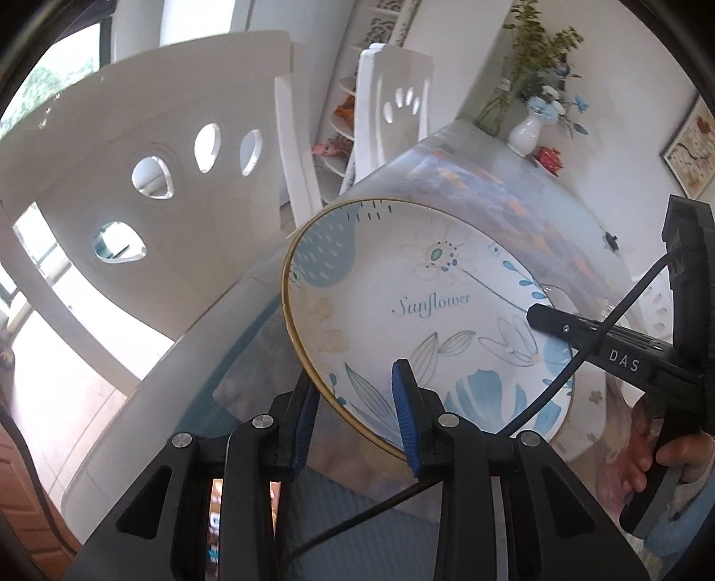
Is the gap between the camera and the point at (x=433, y=266) smaller than 40 cm?
A) Yes B) No
Answer:
A
I want the one farther from the camera, the point at (x=333, y=178) or the point at (x=473, y=187).
A) the point at (x=333, y=178) B) the point at (x=473, y=187)
Answer:
A
Is the point at (x=433, y=374) set back farther from the camera than the point at (x=528, y=305)?
A) Yes B) No
Answer:
B
i need the depth for the point at (x=222, y=380)
A) 15.9 cm B) 11.2 cm
Answer:
A
distance camera the point at (x=475, y=339)
A) 82.5 cm B) 37.7 cm C) 17.2 cm
Answer:
C
Estimate the real-world distance between the point at (x=433, y=266) and the point at (x=473, y=187).
A) 16.7 cm B) 29.9 cm C) 5.2 cm D) 9.4 cm
Answer:
B
How far are the point at (x=528, y=305) and the point at (x=333, y=178) from each other?
A) 59.1 cm B) 102.9 cm C) 33.9 cm
Answer:
B
